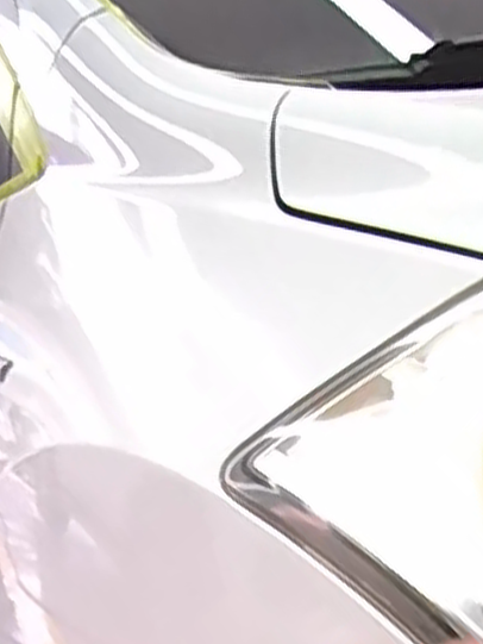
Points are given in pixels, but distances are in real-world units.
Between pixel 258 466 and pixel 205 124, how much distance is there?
456 mm

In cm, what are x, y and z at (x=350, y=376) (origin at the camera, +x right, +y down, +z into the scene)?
(5.1, 2.6, 43.0)

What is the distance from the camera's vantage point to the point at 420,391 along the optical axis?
1.410 feet

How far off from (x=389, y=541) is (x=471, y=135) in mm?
225

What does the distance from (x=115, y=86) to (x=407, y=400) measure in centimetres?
50.0

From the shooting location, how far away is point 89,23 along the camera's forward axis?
0.808m

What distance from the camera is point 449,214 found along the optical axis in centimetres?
46.2

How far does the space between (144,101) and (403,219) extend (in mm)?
419

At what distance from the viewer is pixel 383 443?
1.449 ft

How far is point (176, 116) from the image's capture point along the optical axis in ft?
2.712

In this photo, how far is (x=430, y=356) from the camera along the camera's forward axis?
42.5 centimetres

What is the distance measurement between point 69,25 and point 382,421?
1.755 ft

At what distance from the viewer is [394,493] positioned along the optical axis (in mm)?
451

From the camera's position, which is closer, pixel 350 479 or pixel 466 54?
pixel 350 479

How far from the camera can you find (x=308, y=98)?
2.011 ft

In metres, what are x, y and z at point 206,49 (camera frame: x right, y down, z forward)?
(-0.043, -0.332, 1.164)

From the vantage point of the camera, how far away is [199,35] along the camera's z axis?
113.8 centimetres

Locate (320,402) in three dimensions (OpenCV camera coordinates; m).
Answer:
(0.038, 0.039, 0.438)

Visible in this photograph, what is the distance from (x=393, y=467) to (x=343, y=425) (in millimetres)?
33
